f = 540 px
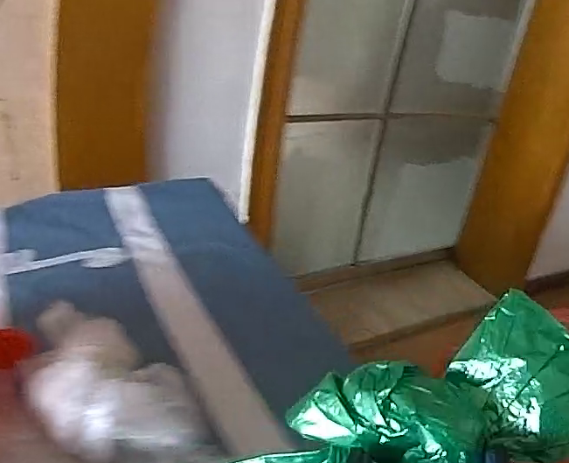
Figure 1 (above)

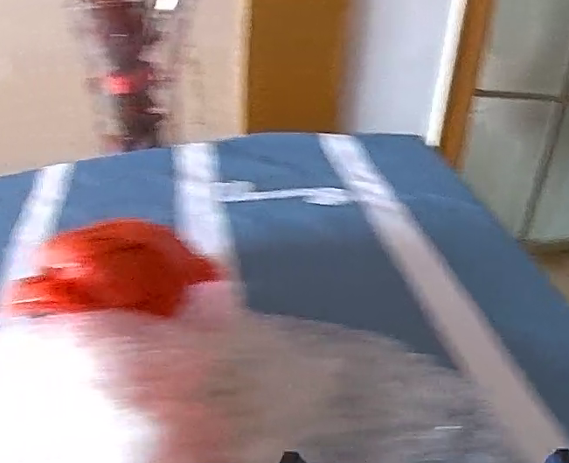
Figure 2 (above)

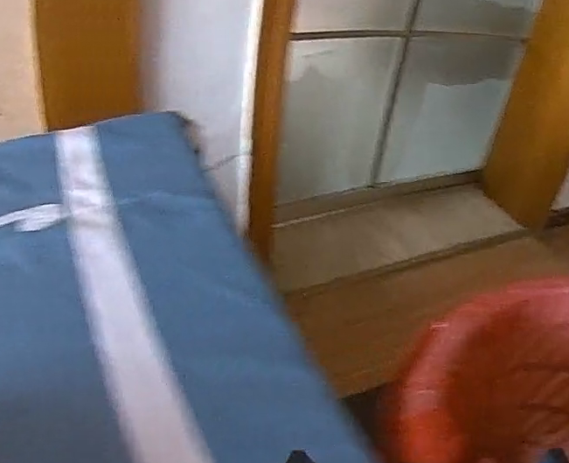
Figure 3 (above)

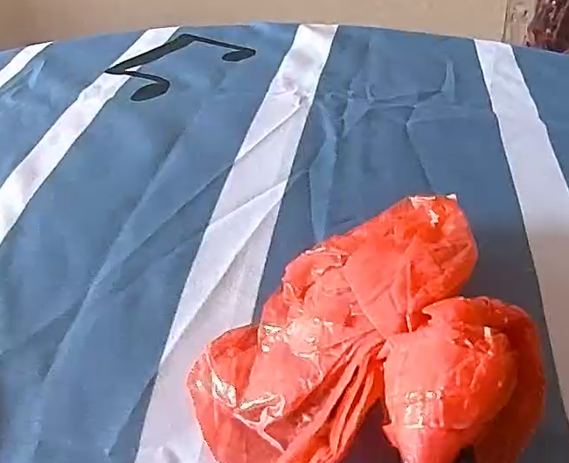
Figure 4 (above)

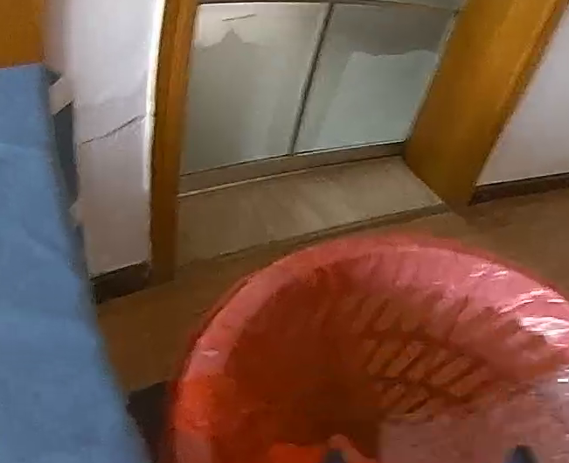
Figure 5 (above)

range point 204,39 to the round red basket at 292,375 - 43 inches
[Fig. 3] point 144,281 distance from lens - 12 inches
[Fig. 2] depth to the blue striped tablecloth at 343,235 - 14 inches
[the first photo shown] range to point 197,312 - 14 inches
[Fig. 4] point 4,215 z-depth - 10 inches
